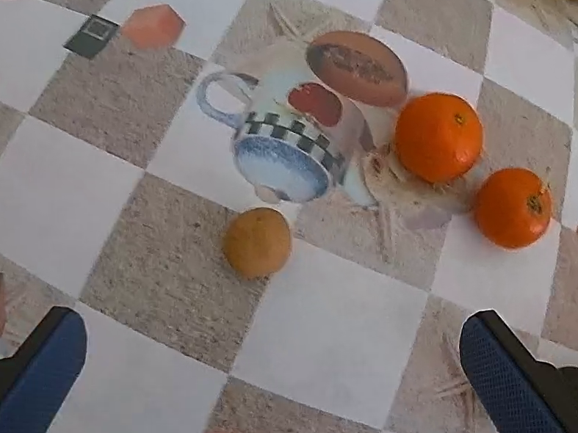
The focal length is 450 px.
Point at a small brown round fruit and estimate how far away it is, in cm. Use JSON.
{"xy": [255, 246], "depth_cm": 16.0}
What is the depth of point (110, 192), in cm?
18.3
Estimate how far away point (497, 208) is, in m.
0.175
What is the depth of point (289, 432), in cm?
15.6
